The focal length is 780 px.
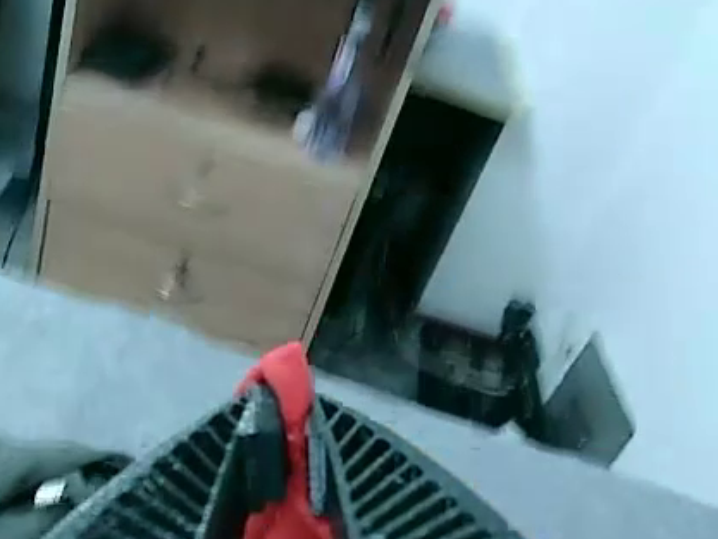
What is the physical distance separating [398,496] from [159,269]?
52.86 inches

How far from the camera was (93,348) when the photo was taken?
64.5cm

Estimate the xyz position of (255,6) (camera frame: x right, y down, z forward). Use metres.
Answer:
(-0.193, -0.491, 1.455)

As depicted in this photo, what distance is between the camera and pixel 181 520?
9.4cm

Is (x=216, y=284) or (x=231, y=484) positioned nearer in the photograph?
(x=231, y=484)

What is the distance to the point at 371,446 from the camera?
0.11m

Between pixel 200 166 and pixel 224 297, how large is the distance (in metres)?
0.26

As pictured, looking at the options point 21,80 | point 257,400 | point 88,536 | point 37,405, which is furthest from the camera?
point 21,80

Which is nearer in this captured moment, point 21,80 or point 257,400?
point 257,400

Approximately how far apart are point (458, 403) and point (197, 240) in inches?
27.31

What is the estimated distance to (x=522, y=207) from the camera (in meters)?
1.75

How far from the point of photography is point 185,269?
1.39 metres

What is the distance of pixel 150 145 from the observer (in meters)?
1.27

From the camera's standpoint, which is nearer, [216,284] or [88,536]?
[88,536]

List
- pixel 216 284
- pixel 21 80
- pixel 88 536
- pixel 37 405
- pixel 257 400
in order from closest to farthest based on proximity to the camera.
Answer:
pixel 88 536
pixel 257 400
pixel 37 405
pixel 216 284
pixel 21 80

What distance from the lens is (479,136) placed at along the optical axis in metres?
1.65

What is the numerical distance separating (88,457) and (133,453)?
1.33 inches

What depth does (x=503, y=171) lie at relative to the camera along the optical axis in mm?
1729

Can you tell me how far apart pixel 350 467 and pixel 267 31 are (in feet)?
4.79

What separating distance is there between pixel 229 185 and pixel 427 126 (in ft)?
1.68

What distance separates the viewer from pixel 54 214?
4.334 ft

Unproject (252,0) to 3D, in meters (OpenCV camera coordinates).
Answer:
(-0.198, -0.498, 1.450)

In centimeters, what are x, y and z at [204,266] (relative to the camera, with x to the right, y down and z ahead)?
(-27.8, -0.6, 139.2)
